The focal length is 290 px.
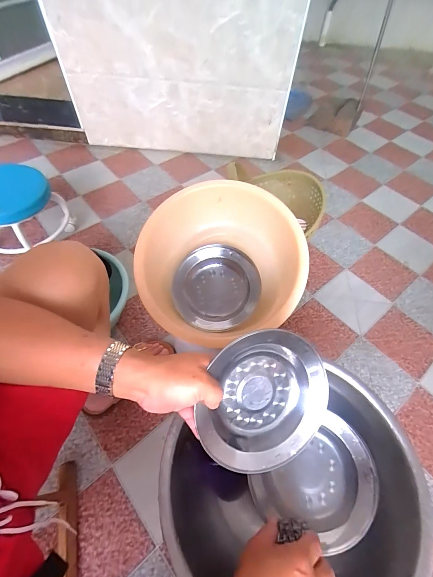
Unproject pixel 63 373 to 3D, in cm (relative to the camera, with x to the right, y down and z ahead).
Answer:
(-17.3, 9.6, 32.8)

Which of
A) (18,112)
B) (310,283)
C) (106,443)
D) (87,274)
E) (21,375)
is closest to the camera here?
(21,375)

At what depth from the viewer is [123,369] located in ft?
1.07

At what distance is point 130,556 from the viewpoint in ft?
1.94

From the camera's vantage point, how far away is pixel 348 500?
17.30 inches

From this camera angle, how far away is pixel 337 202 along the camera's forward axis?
1.22 meters

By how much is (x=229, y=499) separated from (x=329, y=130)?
1.63 meters

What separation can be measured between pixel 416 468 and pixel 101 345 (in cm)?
49.4

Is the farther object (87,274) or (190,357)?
(87,274)

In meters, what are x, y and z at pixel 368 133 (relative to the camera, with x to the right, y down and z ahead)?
(0.779, -0.793, 1.476)

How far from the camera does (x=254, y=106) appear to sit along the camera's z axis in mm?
1154

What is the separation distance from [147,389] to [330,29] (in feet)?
7.67

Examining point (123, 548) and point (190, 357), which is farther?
point (123, 548)

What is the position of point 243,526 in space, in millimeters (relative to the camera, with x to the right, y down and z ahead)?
(41, 364, 441)

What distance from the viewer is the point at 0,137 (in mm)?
1414

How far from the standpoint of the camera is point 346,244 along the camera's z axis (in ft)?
3.62

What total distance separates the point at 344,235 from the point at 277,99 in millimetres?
583

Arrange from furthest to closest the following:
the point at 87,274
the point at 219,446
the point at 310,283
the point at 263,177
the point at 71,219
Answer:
1. the point at 71,219
2. the point at 310,283
3. the point at 263,177
4. the point at 87,274
5. the point at 219,446

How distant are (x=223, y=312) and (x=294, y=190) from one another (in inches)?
18.96

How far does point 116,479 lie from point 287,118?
1741mm

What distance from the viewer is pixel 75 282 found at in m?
0.41

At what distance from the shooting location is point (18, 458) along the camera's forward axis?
0.39 metres

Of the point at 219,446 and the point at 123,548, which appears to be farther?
the point at 123,548
